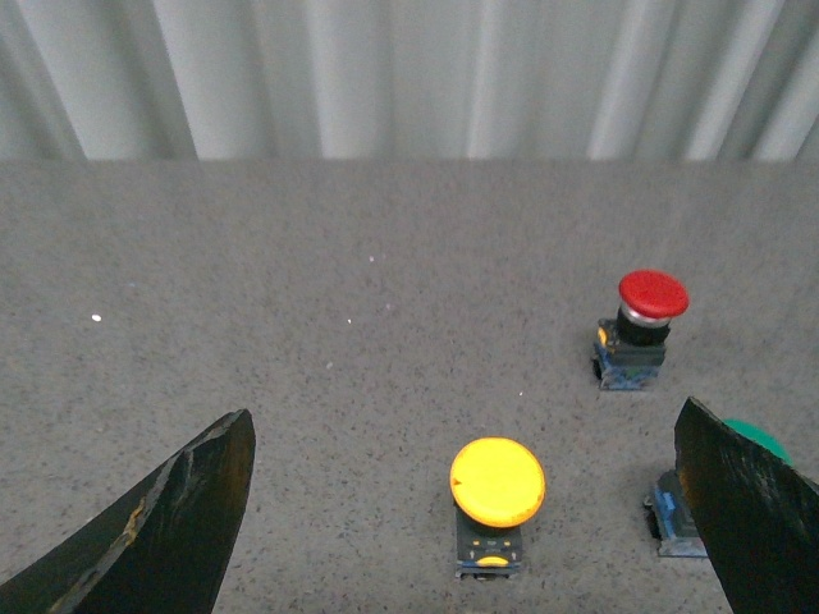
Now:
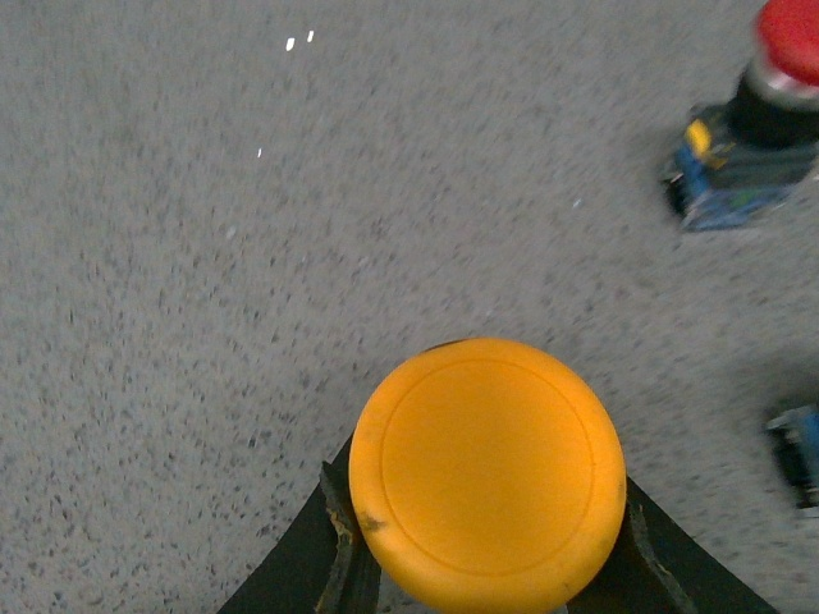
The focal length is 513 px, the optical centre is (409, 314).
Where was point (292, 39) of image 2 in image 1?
[372, 256]
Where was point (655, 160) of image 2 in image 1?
[588, 347]
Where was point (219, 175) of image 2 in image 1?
[324, 331]
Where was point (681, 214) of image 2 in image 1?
[600, 379]
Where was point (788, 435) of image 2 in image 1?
[652, 507]
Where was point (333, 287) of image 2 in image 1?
[390, 402]
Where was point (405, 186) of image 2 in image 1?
[436, 349]
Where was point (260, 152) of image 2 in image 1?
[350, 321]
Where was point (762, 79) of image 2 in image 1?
[625, 311]
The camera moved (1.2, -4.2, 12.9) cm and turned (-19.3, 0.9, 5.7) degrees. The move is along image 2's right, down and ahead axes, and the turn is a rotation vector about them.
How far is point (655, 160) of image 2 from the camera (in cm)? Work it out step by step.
Same point in image 1: (588, 347)
Lens distortion: small
With the camera's turn undone = (588, 347) rotated by (19.3, -0.9, -5.7) degrees = (580, 152)
Shift in x = 580 - 655 = -75 px
Pixels from centre = 580 - 409 = 171 px
Depth = (focal length * move right - pixels from centre * move ahead) / shift = (513 * 1.2 - 171 * 12.9) / (-75) = (615.6 - 2205.9) / (-75) = -1590.3 / (-75) = 21.2 cm
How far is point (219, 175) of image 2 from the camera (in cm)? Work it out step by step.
Same point in image 1: (324, 331)
Lens distortion: small
With the camera's turn undone = (324, 331) rotated by (19.3, -0.9, -5.7) degrees = (305, 163)
Shift in x = 305 - 219 = 86 px
Pixels from centre = 305 - 409 = -104 px
Depth = (focal length * move right - pixels from centre * move ahead) / shift = (513 * 1.2 - (-104) * 12.9) / 86 = (615.6 - (-1341.6)) / 86 = 1957.2 / 86 = 22.8 cm
